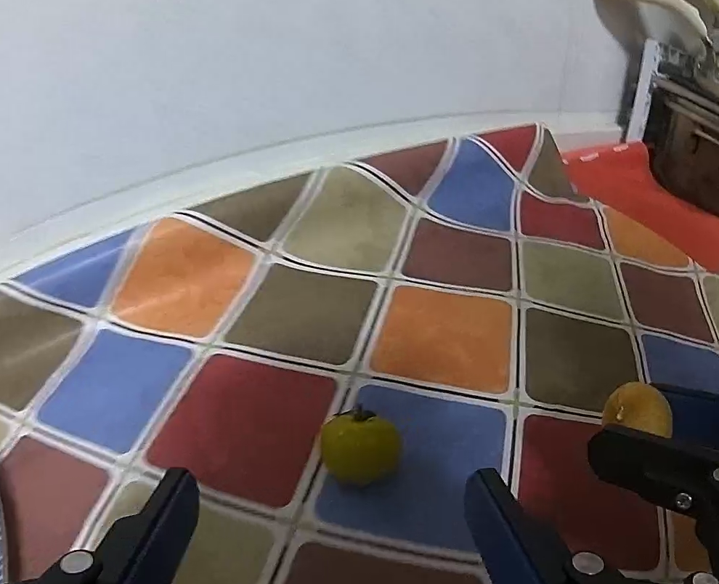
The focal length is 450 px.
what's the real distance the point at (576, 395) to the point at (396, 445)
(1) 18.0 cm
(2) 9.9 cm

2

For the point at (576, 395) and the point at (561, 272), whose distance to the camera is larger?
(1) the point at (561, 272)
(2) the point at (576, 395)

1

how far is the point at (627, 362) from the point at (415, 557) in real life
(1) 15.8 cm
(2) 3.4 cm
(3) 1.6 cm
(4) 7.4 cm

1

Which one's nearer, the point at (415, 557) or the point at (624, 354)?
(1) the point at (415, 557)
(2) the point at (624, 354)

1

